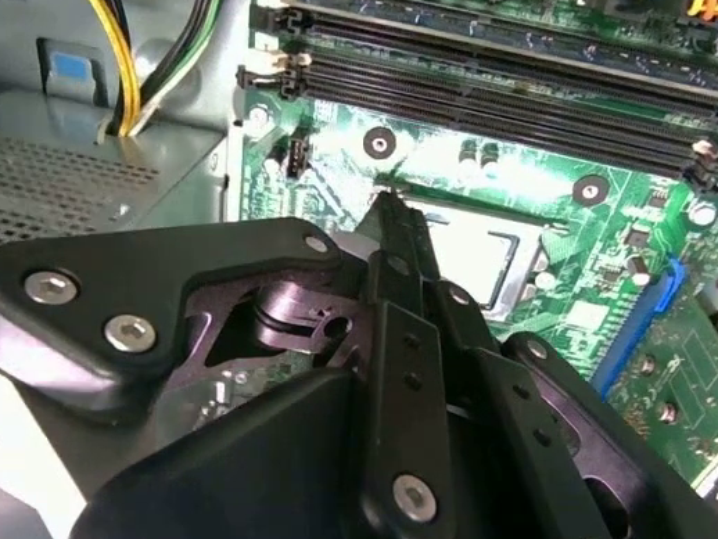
1. What is the depth value of the surface at column 63, row 299? Give it in cm.
I'd say 6.9 cm.
2. how far away is the surface at column 570, row 489 from the surface at column 545, row 202
Give it in cm.
Around 13.8 cm, point to point.
3. Depth estimate for the surface at column 49, row 50, please. Give it in cm.
Depth: 20.4 cm.
4. distance from camera to the surface at column 96, row 463? Give it in cm.
Depth: 6.3 cm.
5. Now determine: the surface at column 43, row 133 or the surface at column 570, row 489, which is farther from the camera?
Looks like the surface at column 43, row 133.
6. how far past the surface at column 286, row 466 is the surface at column 545, row 202, depth-wise
Give it in cm.
Something like 12.9 cm.
7. Say how far the surface at column 63, row 299 is from the surface at column 286, row 466. Give it in cm.
Just about 3.5 cm.
